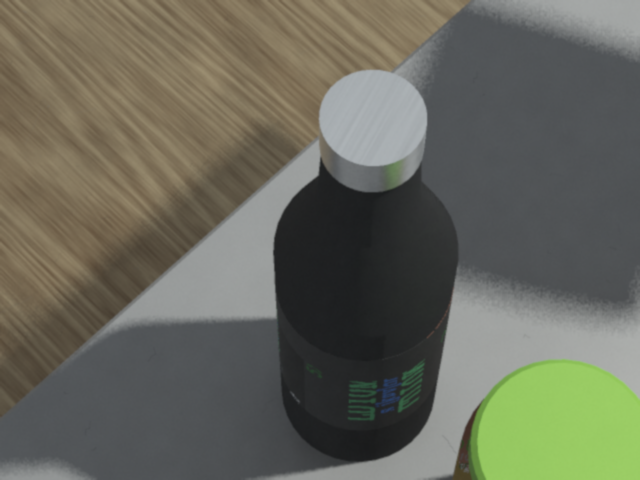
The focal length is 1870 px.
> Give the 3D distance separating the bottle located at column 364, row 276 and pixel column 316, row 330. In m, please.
approximately 0.037 m
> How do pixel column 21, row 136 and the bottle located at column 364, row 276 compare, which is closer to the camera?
the bottle located at column 364, row 276
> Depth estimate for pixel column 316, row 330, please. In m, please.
approximately 0.601 m
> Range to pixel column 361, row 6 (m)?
approximately 1.503 m
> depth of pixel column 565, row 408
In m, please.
approximately 0.595 m
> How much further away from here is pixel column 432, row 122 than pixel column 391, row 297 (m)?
approximately 0.197 m
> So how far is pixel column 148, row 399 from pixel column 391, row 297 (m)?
approximately 0.179 m
